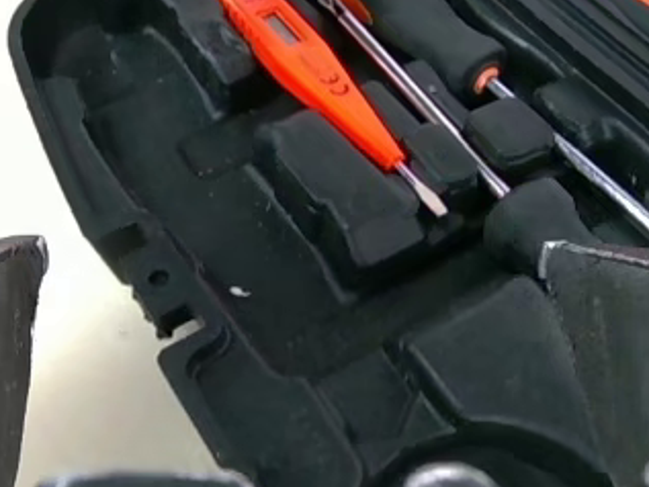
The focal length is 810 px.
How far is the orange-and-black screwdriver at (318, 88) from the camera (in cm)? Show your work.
True size: about 1.5 cm
Edge pixels: (303, 103), (342, 67)
Size in pixels = sqrt((342 - 303)^2 + (103 - 67)^2) = 53 px
Distance = focal length * true size / size in pixels = 810 * 1.5 / 53 = 22.9 cm
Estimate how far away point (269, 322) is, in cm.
20.5
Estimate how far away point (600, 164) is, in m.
0.214
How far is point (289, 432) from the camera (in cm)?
17.0
